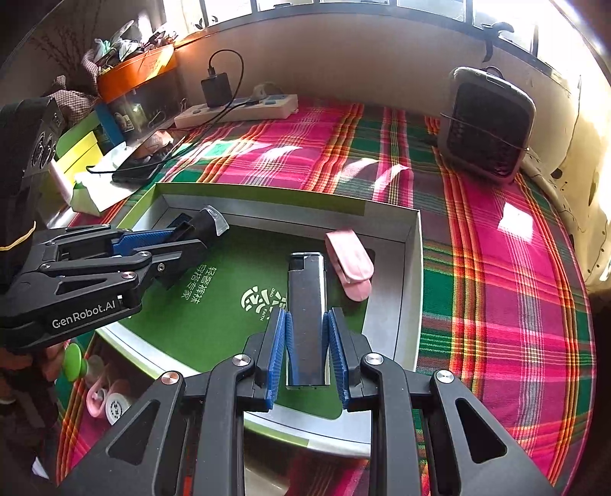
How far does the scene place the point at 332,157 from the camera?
25.6 centimetres

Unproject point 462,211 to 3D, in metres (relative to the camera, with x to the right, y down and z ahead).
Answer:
(0.157, -0.044, 0.192)

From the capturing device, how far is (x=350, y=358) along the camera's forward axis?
0.076 meters

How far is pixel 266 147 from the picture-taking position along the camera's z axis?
27.8cm

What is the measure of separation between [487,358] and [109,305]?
21.7 centimetres

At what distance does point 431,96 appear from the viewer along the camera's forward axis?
1.030 ft

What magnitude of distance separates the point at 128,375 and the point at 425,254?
0.815ft

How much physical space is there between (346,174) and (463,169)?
15.9cm

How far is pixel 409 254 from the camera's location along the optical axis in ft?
0.498

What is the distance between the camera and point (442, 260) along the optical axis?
6.39 inches

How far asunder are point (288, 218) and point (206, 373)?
13.3cm

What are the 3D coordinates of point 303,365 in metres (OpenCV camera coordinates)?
(0.000, 0.053, 0.105)

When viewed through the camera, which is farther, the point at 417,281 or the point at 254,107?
the point at 254,107

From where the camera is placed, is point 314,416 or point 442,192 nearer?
point 314,416

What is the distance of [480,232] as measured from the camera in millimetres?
175

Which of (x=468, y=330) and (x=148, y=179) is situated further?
(x=148, y=179)

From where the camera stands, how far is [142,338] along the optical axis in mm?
139
